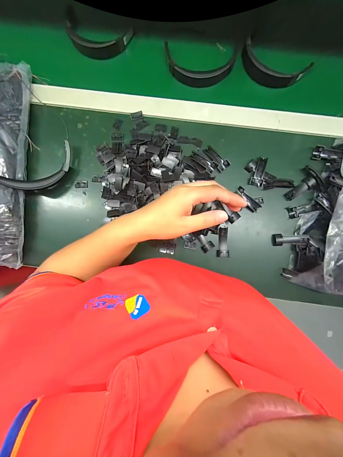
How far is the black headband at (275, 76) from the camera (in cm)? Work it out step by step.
Opposite edges: (242, 48), (305, 74)
Physical size ≈ 14.1 cm
Size in the image = √((305 − 242)² + (74 − 48)²) = 68 px
Focal length ≈ 190 px
Distance = focal length × physical size ÷ size in the image = 190 × 14.1 ÷ 68 = 39.4 cm
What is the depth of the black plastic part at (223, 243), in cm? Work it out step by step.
Opposite edges: (222, 227), (222, 257)
Physical size ≈ 6.2 cm
Size in the image = 257 − 227 = 30 px
Distance = focal length × physical size ÷ size in the image = 190 × 6.2 ÷ 30 = 39.3 cm
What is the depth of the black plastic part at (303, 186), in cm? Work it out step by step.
Opposite edges: (311, 166), (287, 201)
Physical size ≈ 8.5 cm
Size in the image = √((311 − 287)² + (201 − 166)²) = 42 px
Distance = focal length × physical size ÷ size in the image = 190 × 8.5 ÷ 42 = 38.5 cm
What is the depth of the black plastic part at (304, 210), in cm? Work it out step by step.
Opposite edges: (287, 213), (318, 208)
Physical size ≈ 6.4 cm
Size in the image = √((318 − 287)² + (213 − 208)²) = 31 px
Distance = focal length × physical size ÷ size in the image = 190 × 6.4 ÷ 31 = 39.2 cm
